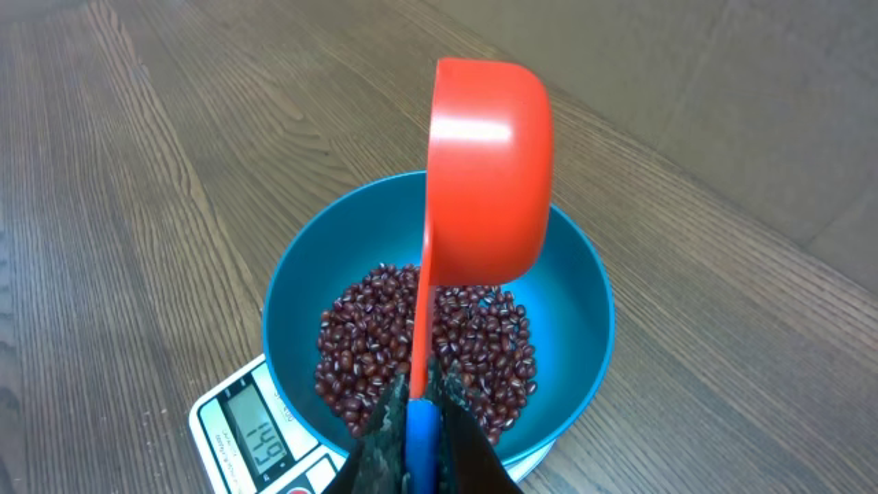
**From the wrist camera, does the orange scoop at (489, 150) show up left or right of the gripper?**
Right

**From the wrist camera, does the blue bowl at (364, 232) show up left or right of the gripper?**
Left

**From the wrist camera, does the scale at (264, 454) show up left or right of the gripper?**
Left

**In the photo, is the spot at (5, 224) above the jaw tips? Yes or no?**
Yes

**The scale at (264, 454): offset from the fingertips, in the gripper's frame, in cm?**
Left 9.9cm, then down 14.5cm, then forward 10.9cm

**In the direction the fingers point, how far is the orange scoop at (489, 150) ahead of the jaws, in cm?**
Roughly 2.8cm

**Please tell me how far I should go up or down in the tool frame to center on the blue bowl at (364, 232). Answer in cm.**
Down 3.6cm

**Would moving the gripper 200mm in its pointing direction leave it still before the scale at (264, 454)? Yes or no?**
No

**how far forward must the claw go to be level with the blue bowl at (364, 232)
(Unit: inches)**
Roughly 7.2in

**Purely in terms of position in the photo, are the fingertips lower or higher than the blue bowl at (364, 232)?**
Lower

